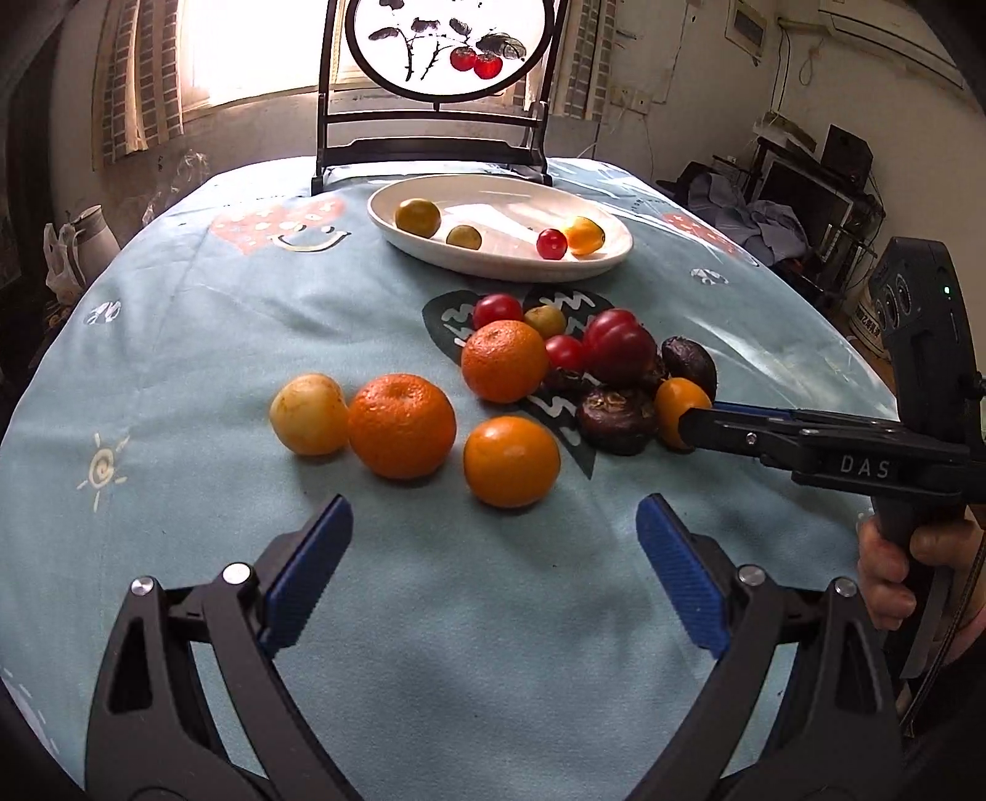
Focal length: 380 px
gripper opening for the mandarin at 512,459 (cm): 4.0
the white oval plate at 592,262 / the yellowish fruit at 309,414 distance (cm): 21.7
